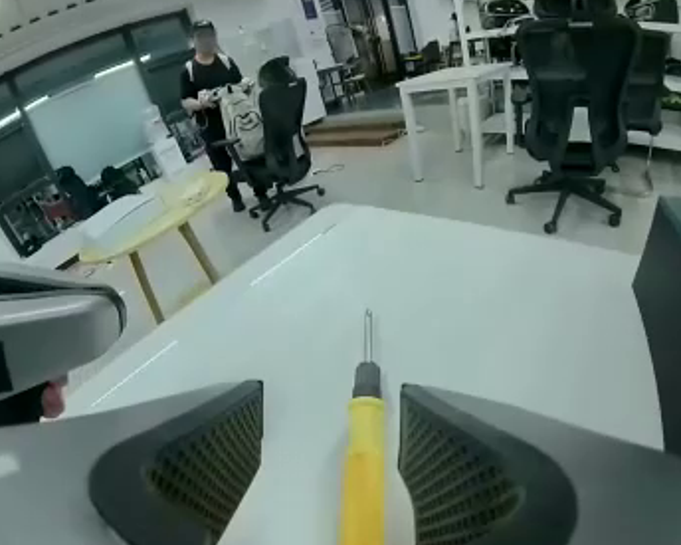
Q: How far back from the lens is the worktop at (515, 292) in meters? A rough figure will do.
A: 0.2
Q: Camera-to-point (84, 72) range in meters? A rough figure will do.
A: 2.8
Q: Along the viewing direction, how far away is point (264, 16) in meters? A rough figure will do.
A: 3.7
Q: Which object, point (573, 117) or point (392, 506), has more distance to the camera?
A: point (573, 117)
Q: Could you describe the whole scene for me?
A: A yellow-handled tool with a thin metal shaft lies between two dark, ridged gripper fingers over a white table. Behind it is a bright room with black office chairs, a white table and a light wooden table with a curved edge. A person in dark clothes and a cap is in the background on the left, near a pale backpack.
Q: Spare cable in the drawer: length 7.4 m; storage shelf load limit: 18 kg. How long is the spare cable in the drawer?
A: The spare cable in the drawer is 7.4 m long.
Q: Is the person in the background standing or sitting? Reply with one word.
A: Standing
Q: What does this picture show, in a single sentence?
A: It shows a gripper's view of a yellow-handled tool over a white table, with an office-like room and a person in the background.
